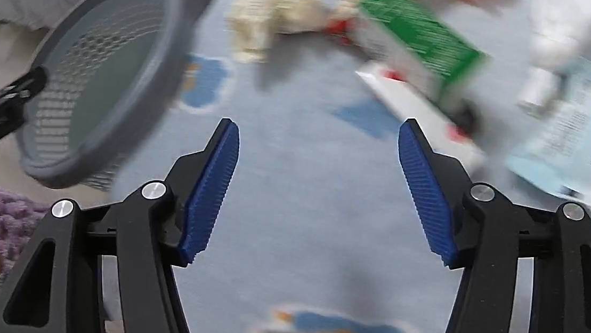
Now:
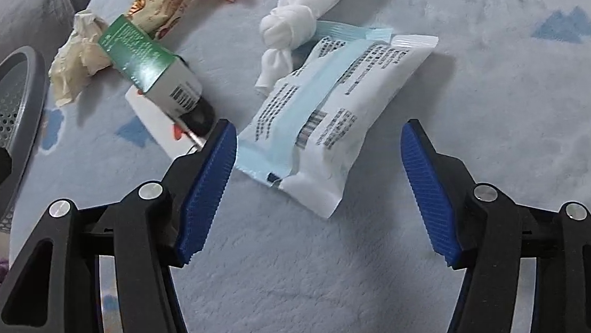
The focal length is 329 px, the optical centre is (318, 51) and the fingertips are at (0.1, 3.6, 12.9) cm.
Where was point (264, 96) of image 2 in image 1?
[532, 112]
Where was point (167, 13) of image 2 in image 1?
out of view
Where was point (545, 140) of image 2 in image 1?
out of view
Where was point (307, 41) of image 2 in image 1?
[565, 70]
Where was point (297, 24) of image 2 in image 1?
[572, 55]
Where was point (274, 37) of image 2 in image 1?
[554, 60]
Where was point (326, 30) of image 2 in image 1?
[576, 65]
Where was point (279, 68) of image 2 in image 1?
[552, 90]
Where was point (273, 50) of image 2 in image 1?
[545, 72]
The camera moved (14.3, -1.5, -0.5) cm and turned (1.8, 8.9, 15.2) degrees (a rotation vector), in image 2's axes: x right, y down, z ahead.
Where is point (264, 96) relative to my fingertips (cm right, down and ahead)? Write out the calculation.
Match in image 1: (532, 112)
Lens distortion: too large to triangulate
Depth ≈ 20.0 cm
Right of the camera = (x − centre x) × depth ÷ focal length = (264 − 318) × 20.0 ÷ 329 = -3.3 cm
Down from the camera = (y − centre y) × depth ÷ focal length = (96 − 51) × 20.0 ÷ 329 = 2.7 cm
Offset = (right, down, depth) − fingertips = (-3.3, 2.7, 20.0) − (0.1, 3.6, 12.9) = (-3.4, -0.9, 7.1) cm
Is that point where the fingertips would close? no
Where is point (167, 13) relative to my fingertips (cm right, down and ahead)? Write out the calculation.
Match in image 1: out of view, so can't triangulate
Depth ≈ 24.4 cm
Right of the camera ≈ -12.2 cm
Down from the camera ≈ -3.1 cm
Offset = (right, down, depth) − fingertips = (-12.2, -3.1, 24.4) − (0.1, 3.6, 12.9) = (-12.3, -6.7, 11.5) cm
Is that point where the fingertips would close? no
